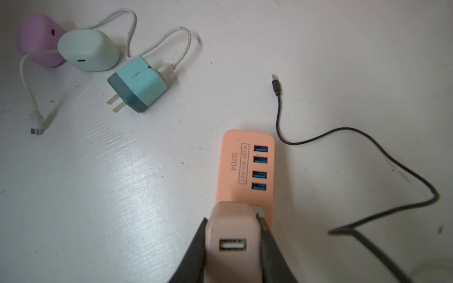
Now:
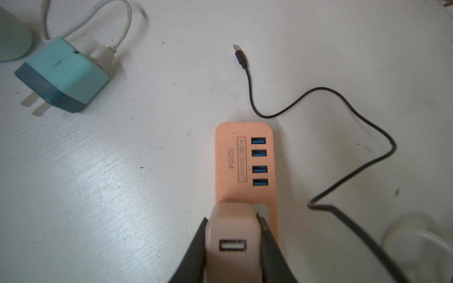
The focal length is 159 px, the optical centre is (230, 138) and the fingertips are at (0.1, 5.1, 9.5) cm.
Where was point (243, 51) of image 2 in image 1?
[280, 81]
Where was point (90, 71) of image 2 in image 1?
[156, 82]
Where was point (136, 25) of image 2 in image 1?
[192, 49]
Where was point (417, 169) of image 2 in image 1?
out of view
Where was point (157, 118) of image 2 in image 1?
[199, 124]
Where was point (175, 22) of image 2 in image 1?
[223, 48]
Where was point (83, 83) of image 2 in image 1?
[150, 90]
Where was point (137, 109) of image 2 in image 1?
[184, 114]
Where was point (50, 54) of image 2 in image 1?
[132, 68]
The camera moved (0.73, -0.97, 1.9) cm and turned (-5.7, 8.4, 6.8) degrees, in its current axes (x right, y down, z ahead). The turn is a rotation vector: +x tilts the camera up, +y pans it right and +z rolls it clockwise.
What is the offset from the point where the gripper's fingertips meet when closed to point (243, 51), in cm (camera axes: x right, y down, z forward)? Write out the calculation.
Same point in image 1: (280, 81)
Lens distortion: small
With the camera's turn undone = (280, 81) rotated by (5.7, -8.4, -6.8) degrees = (249, 60)
Parallax in y = 60 - 51 = 9 px, too small to triangulate
Depth ~ 17.7 cm
Right of the camera ~ 1.5 cm
Down from the camera ~ -9.1 cm
Offset = (right, down, depth) - fingertips = (1.5, -9.1, 17.7) - (0.1, 5.1, 9.5) = (1.4, -14.2, 8.2) cm
If I closed now, would that point be between the fingertips? no
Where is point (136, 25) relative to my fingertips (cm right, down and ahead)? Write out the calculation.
Same point in image 1: (192, 49)
Lens distortion: small, but non-square pixels can throw off triangulation
Depth ~ 16.8 cm
Right of the camera ~ -10.0 cm
Down from the camera ~ -11.2 cm
Offset = (right, down, depth) - fingertips = (-10.0, -11.2, 16.8) - (0.1, 5.1, 9.5) = (-10.1, -16.3, 7.3) cm
If I closed now, would that point be between the fingertips? no
